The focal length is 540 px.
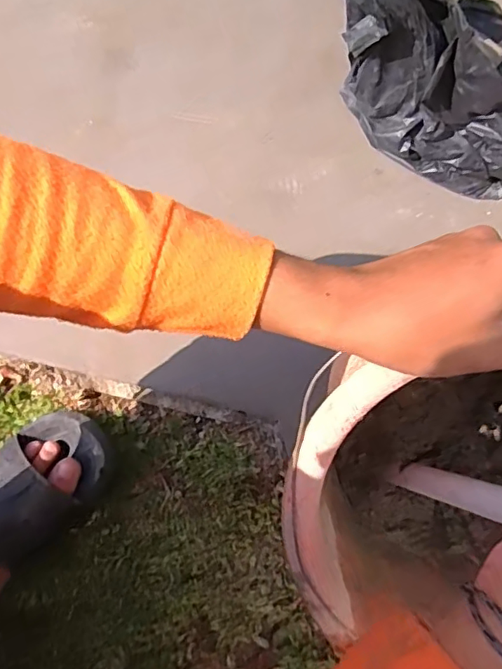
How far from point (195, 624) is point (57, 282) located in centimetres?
44.6

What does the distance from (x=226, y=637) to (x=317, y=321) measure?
1.435 ft

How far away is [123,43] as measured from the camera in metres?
0.69

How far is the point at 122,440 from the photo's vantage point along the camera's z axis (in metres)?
0.61

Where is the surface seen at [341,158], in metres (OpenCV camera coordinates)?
(0.108, -0.210, 0.623)

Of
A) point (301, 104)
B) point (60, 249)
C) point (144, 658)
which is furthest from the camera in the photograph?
point (301, 104)

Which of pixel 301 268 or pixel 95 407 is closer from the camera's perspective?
pixel 301 268

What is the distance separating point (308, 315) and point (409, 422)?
27.4 cm

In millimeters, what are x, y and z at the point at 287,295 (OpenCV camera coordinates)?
(18, -19, 253)

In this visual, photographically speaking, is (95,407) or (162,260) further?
(95,407)

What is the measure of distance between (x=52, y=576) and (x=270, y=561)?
223 mm

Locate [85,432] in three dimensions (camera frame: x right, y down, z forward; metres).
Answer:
(-0.167, 0.098, 0.582)

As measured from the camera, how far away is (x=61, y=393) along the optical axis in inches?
24.51

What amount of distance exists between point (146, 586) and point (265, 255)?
17.76 inches

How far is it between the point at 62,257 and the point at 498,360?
211 millimetres

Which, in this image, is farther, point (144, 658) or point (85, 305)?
point (144, 658)

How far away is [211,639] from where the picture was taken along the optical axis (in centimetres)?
57.2

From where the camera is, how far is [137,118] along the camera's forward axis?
668mm

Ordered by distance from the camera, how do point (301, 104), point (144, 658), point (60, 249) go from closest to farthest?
point (60, 249)
point (144, 658)
point (301, 104)

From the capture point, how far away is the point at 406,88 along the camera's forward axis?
56.1 cm

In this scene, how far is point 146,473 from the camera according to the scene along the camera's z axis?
60.6 centimetres

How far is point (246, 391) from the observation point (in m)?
0.59

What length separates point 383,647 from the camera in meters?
0.27
